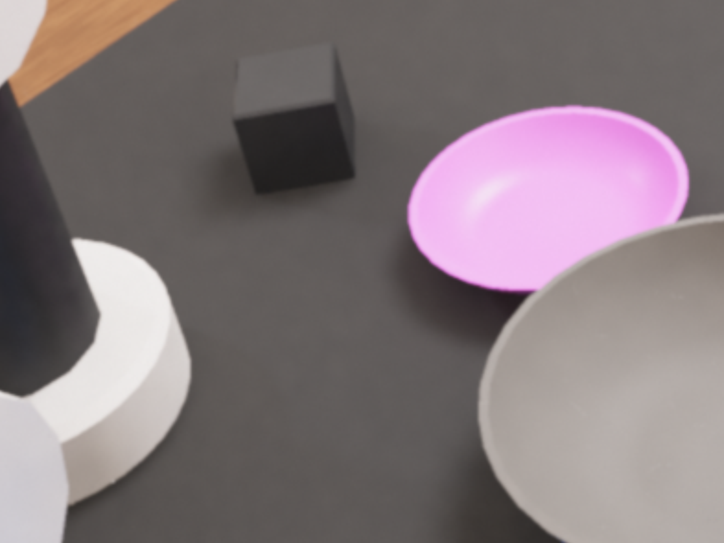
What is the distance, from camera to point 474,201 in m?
0.738

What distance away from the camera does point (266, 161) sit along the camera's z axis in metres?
0.766

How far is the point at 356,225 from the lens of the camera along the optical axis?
75.2cm

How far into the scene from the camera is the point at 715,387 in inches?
25.35

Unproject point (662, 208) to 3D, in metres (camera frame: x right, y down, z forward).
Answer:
(0.108, -0.022, 0.704)

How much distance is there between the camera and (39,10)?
1.960 ft

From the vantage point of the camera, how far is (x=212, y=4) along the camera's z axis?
0.892m

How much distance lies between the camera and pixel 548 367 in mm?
641

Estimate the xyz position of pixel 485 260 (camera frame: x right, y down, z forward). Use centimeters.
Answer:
(4.5, -0.4, 71.4)

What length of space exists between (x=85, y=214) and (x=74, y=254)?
128 mm

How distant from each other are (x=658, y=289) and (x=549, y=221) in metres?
0.077

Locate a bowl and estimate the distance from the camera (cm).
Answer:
(544, 194), 73.6 cm

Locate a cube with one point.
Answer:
(293, 118)

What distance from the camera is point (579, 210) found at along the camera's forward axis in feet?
2.378
